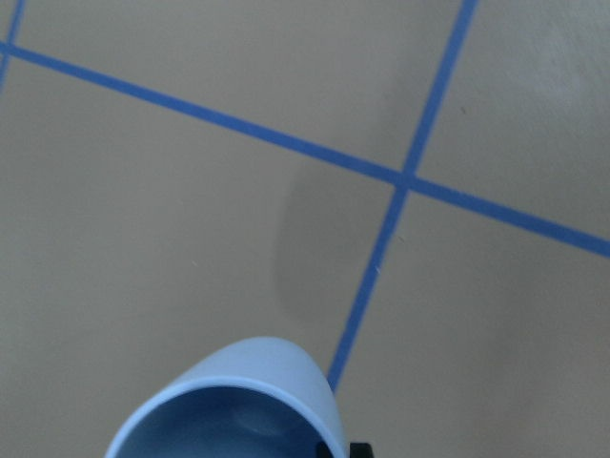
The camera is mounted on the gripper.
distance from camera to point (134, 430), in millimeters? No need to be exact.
146 millimeters.
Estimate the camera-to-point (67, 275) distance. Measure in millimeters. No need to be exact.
388 millimeters.
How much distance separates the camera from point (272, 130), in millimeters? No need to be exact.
337 millimeters.
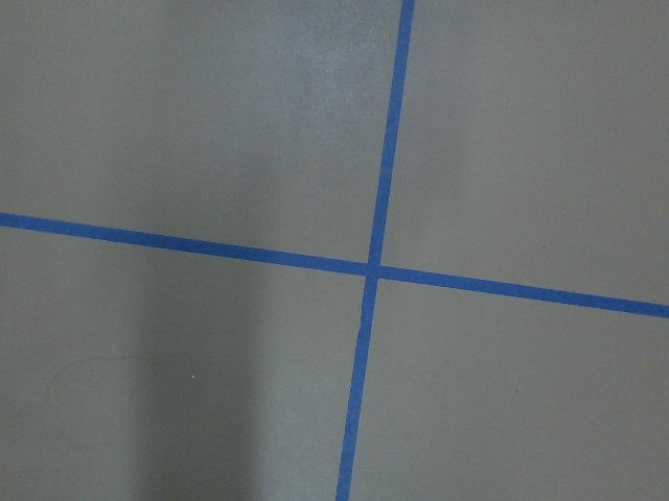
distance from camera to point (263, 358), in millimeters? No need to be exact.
369 millimeters.
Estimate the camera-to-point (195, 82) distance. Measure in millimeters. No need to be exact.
374 millimeters.
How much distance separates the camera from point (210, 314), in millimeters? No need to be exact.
368 millimeters.
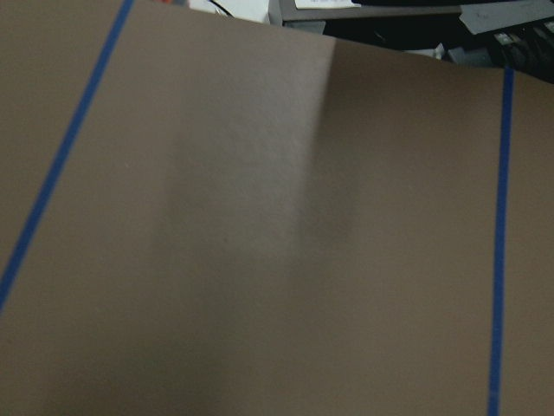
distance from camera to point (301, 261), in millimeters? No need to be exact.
340 millimeters.
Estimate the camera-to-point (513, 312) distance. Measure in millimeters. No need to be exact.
344 millimeters.
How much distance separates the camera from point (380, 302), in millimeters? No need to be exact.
336 millimeters.
